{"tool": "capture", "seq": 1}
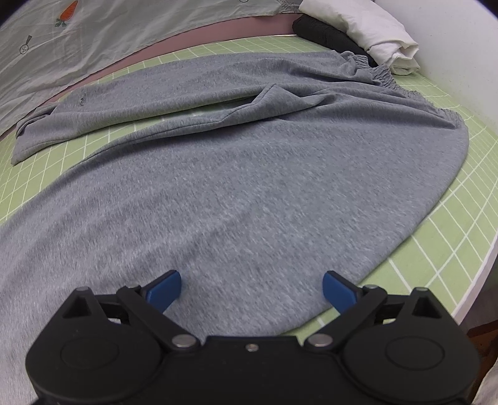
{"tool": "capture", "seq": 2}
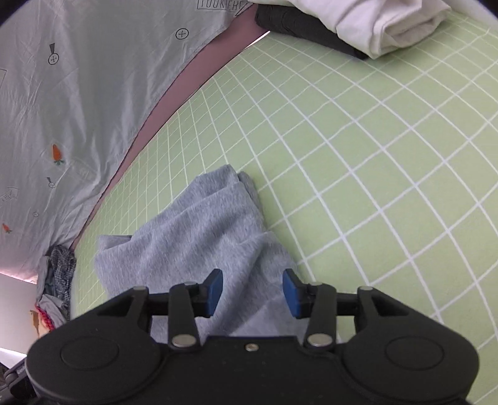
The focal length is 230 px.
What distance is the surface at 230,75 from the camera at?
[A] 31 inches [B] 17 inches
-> B
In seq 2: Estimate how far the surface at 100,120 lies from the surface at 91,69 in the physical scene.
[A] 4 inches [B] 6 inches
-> B
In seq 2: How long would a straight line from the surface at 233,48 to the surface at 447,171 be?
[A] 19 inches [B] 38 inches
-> A
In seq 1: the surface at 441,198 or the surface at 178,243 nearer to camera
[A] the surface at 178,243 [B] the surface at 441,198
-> A
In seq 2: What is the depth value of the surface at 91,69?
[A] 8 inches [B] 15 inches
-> B
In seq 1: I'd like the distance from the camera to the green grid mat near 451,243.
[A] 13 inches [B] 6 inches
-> B
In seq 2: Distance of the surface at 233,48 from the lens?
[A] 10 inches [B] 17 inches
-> B
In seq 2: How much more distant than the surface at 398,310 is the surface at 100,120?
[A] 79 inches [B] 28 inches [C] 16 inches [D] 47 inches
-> C
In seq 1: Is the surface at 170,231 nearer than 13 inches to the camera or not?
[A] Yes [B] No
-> A
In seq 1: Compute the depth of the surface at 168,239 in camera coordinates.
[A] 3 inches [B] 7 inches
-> B
